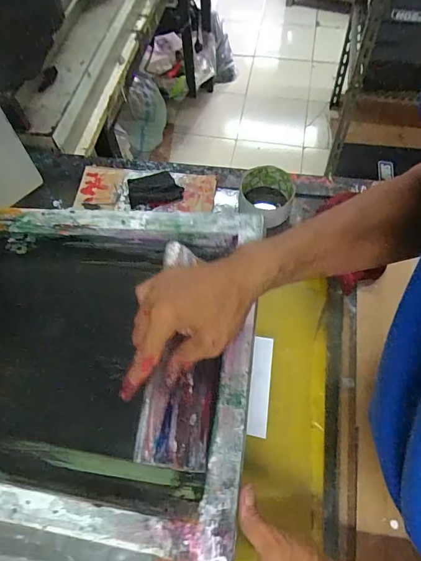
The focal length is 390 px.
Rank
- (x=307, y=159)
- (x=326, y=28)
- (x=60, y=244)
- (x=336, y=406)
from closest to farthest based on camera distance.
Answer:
(x=336, y=406) < (x=60, y=244) < (x=307, y=159) < (x=326, y=28)

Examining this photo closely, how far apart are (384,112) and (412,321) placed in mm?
1279

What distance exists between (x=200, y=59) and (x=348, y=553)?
1.568 m

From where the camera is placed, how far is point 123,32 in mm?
850

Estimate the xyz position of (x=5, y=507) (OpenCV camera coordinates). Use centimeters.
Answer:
(-18.9, 21.0, 36.4)

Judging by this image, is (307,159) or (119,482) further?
(307,159)

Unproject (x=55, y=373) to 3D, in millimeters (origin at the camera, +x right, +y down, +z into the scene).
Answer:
(-179, 108, 456)

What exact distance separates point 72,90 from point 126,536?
0.734m

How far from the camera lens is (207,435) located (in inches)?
14.56

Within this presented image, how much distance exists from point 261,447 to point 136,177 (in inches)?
17.29

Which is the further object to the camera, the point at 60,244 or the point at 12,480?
the point at 60,244

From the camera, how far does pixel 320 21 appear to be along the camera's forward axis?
2032mm

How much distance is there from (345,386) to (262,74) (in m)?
1.794

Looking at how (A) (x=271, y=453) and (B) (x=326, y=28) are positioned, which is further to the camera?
(B) (x=326, y=28)

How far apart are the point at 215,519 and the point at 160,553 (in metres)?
0.053

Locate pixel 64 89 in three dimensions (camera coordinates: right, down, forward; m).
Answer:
(-0.271, -0.357, 0.735)

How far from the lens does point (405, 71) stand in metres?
1.177

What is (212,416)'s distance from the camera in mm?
378

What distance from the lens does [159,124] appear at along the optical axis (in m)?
1.501

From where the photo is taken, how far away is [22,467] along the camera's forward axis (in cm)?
41.6

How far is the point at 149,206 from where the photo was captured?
2.004ft

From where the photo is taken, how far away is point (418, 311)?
284mm

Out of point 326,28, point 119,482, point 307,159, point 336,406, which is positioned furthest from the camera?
point 326,28
